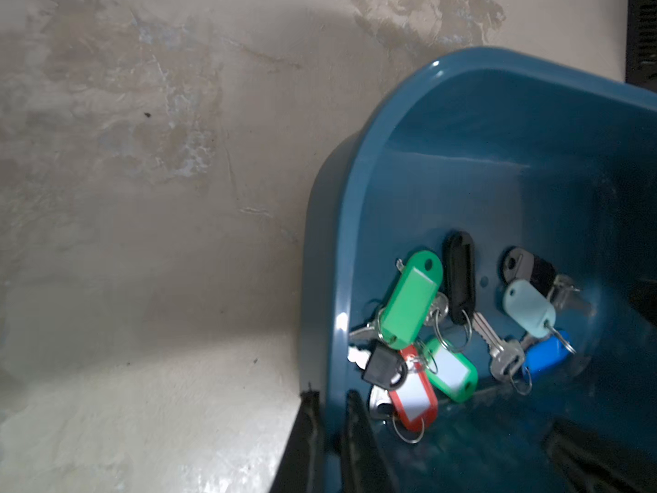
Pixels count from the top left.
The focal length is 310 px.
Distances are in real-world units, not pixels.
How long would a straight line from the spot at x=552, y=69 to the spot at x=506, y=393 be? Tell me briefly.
Just about 0.18 metres.

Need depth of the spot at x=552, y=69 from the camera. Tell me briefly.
It's 0.10 metres away.

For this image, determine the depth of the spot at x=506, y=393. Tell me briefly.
0.20 metres.

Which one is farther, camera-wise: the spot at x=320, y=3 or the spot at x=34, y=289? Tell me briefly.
The spot at x=320, y=3 is the more distant one.

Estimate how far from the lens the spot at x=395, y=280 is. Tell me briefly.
It's roughly 0.17 metres from the lens.

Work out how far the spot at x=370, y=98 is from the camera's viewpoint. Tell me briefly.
0.18 metres.

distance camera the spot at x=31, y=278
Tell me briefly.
Roughly 0.13 metres from the viewpoint.

